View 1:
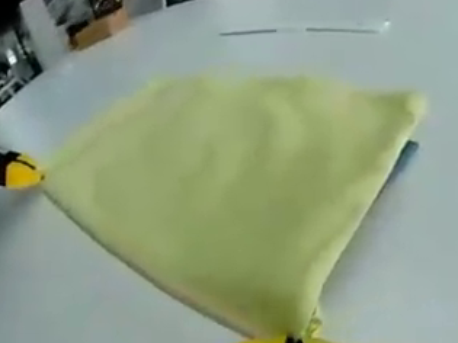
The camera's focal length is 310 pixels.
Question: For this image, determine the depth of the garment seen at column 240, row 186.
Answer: Roughly 0.18 metres

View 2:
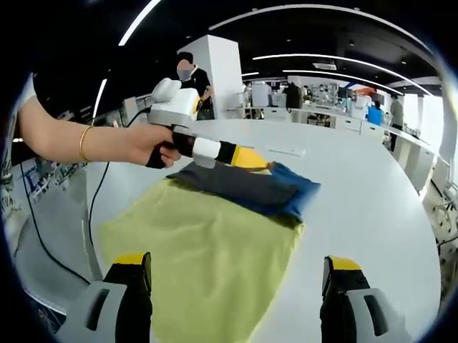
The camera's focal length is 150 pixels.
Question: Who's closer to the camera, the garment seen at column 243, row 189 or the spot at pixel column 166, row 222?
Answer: The spot at pixel column 166, row 222

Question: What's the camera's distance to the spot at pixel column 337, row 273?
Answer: Roughly 0.07 metres

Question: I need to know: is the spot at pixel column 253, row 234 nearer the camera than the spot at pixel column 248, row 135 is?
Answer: Yes

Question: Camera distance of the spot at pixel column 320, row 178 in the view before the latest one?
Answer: Roughly 0.16 metres

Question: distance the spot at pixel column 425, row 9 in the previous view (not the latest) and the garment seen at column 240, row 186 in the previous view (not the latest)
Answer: Roughly 0.50 metres

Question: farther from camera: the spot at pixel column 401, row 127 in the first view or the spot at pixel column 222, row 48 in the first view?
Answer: The spot at pixel column 222, row 48 in the first view

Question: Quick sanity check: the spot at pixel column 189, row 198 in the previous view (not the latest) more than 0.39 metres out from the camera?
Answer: No

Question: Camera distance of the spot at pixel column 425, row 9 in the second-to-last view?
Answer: Roughly 0.41 metres

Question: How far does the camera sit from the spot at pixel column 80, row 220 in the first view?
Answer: Roughly 0.23 metres

